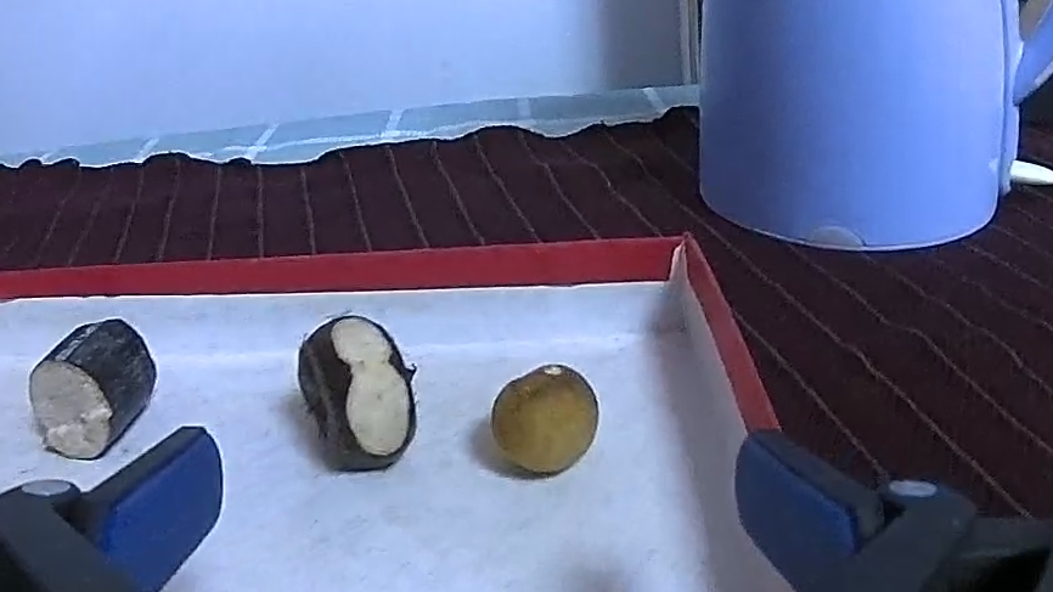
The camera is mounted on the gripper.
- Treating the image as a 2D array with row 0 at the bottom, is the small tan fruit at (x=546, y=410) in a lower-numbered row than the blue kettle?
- yes
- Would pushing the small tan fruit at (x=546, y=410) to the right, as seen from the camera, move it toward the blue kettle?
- yes
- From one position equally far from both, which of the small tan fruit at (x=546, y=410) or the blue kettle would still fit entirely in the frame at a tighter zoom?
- the small tan fruit
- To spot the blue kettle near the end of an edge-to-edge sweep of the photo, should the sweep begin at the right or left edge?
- left
